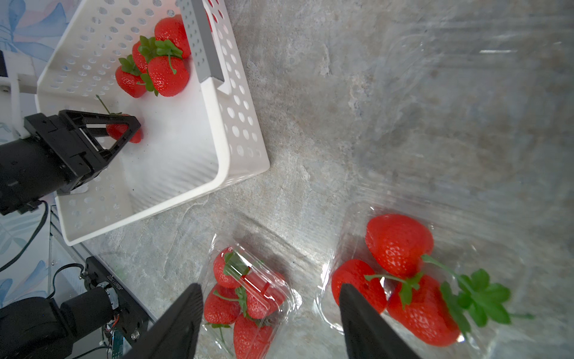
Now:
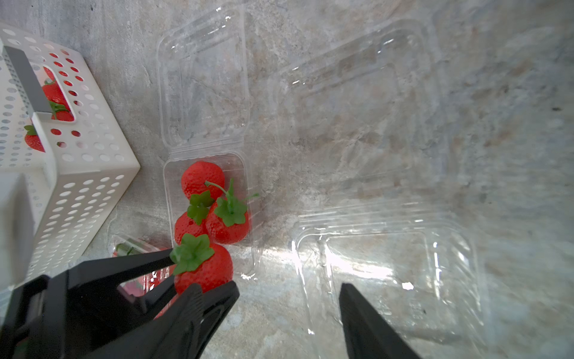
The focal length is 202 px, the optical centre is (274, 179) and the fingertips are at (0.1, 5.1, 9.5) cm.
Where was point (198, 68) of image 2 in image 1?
[430, 85]
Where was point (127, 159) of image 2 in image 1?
[263, 155]
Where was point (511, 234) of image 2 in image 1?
out of view
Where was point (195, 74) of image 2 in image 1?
[420, 91]
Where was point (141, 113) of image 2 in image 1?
[296, 104]
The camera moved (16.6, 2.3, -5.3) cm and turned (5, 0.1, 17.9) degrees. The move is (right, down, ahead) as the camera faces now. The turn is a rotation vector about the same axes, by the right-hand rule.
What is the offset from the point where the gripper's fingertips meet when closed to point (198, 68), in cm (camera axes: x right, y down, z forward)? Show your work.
Match in image 1: (430, 85)
Lens distortion: small
With the camera's turn undone = (430, 85) rotated by (-5, -0.1, -17.9) degrees = (390, 65)
Parallax in x = 390 - 198 = 192 px
Pixels from centre = 390 - 274 = 116 px
Depth = (focal length * move right - pixels from centre * move ahead) / parallax = (202 * 16.6 - 116 * (-5.3)) / 192 = (3353.2 - (-614.8)) / 192 = 3968 / 192 = 20.7 cm
Right of the camera: about -7.7 cm
Down from the camera: about -10.7 cm
Offset = (right, down, depth) - fingertips = (-7.7, -10.7, 20.7) - (0.1, 5.1, 9.5) = (-7.8, -15.8, 11.2) cm
Is that point where the fingertips would close? no
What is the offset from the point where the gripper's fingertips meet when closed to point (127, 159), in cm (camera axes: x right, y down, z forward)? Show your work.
Match in image 1: (263, 155)
Lens distortion: small
With the camera's turn undone = (263, 155) rotated by (-5, -0.1, -17.9) degrees = (259, 177)
Parallax in x = 259 - 127 = 132 px
Pixels from centre = 259 - 274 = -15 px
Depth = (focal length * move right - pixels from centre * move ahead) / parallax = (202 * 16.6 - (-15) * (-5.3)) / 132 = (3353.2 - 79.5) / 132 = 3273.7 / 132 = 24.8 cm
Right of the camera = (x - centre x) * depth / focal length = (127 - 274) * 24.8 / 202 = -18.0 cm
Down from the camera = (y - centre y) * depth / focal length = (159 - 179) * 24.8 / 202 = -2.5 cm
Offset = (right, down, depth) - fingertips = (-18.0, -2.5, 24.8) - (0.1, 5.1, 9.5) = (-18.1, -7.6, 15.3) cm
Is that point where the fingertips would close? no
